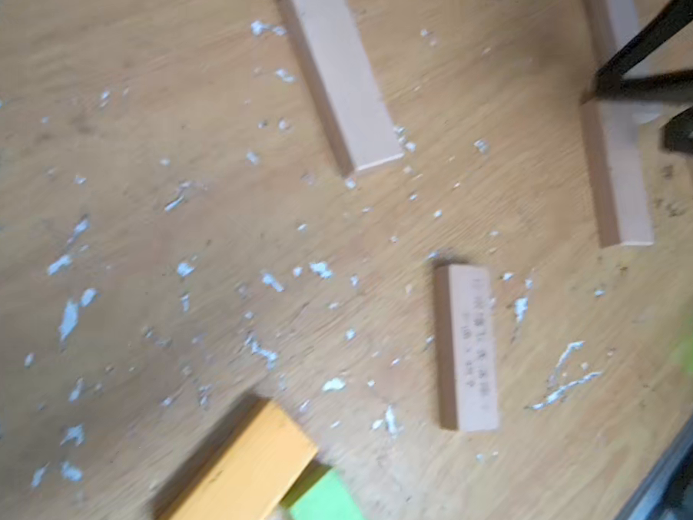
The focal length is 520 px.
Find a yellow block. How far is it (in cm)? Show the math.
Position in the image: (214, 518)
Edges: (210, 466), (266, 515)
Span in the image = sqrt((266 - 210)^2 + (515 - 466)^2) = 74 px
True span: about 2.9 cm
Depth = focal length * true span / span in the image = 520 * 2.9 / 74 = 20.4 cm
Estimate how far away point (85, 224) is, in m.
0.202
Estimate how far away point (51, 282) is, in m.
0.194
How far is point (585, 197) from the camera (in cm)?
32.2
